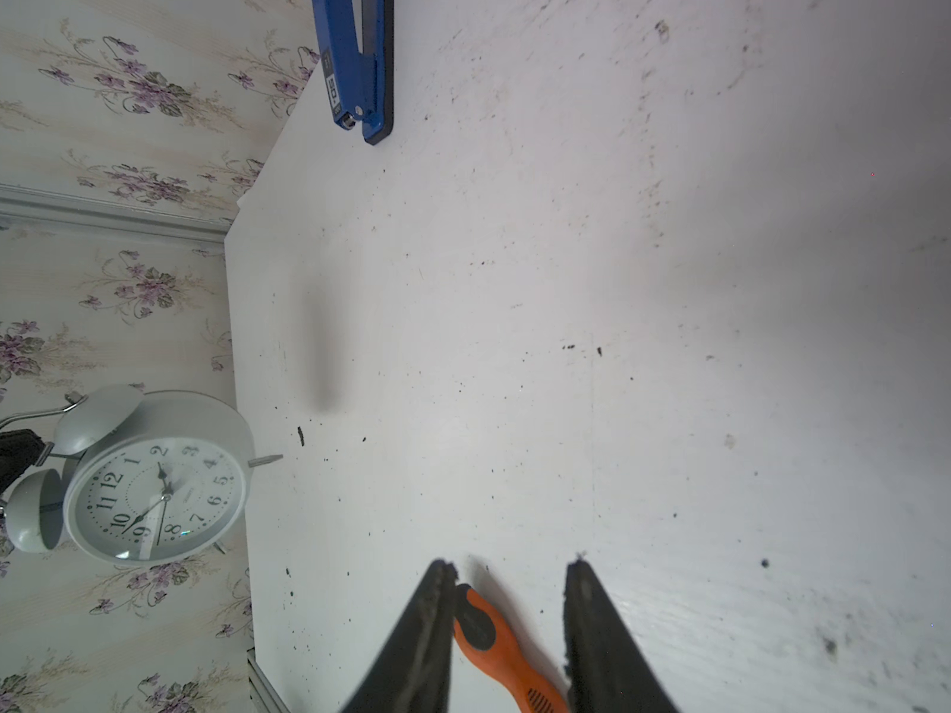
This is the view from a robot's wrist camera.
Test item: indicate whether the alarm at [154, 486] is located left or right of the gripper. The answer is left.
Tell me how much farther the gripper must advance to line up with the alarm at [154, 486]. 7.3 inches from the fingertips.
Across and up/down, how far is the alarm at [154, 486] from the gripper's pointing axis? Go 11.4 inches to the left and 6.0 inches down.
